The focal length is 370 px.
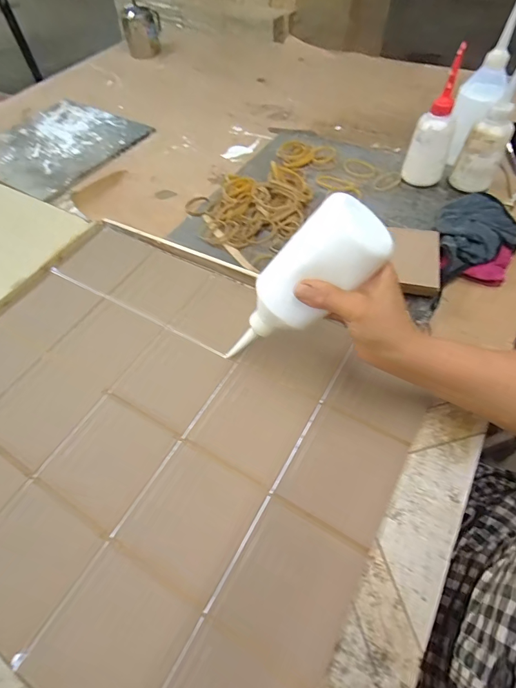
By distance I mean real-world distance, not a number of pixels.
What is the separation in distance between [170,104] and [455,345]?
84.5 centimetres

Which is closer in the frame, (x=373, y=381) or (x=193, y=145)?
(x=373, y=381)

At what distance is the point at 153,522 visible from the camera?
0.336 m

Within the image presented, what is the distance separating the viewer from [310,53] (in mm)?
966

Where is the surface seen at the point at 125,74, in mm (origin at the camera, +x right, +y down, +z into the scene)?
(-347, -703, 967)

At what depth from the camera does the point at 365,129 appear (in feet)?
2.490

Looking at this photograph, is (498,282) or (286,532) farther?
(498,282)

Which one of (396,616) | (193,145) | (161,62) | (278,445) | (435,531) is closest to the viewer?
(396,616)

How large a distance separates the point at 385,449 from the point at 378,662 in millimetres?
169

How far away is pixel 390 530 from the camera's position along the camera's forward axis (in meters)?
0.326

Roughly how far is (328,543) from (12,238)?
64.4cm

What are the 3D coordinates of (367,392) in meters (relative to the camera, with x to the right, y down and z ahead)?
(0.121, 0.054, 0.407)

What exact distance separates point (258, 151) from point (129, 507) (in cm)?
67.8

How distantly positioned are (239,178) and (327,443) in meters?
0.447

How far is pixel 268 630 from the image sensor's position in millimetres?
290

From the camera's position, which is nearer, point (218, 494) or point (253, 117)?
point (218, 494)

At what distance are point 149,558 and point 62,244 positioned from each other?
48.8cm

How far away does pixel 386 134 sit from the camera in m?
0.733

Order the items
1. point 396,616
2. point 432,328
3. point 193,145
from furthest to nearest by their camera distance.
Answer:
point 193,145, point 432,328, point 396,616

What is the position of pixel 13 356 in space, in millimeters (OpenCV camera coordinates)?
(-309, 16, 456)

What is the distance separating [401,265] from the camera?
0.552 meters

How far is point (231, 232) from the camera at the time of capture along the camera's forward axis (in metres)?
0.558

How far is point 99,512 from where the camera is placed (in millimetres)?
348
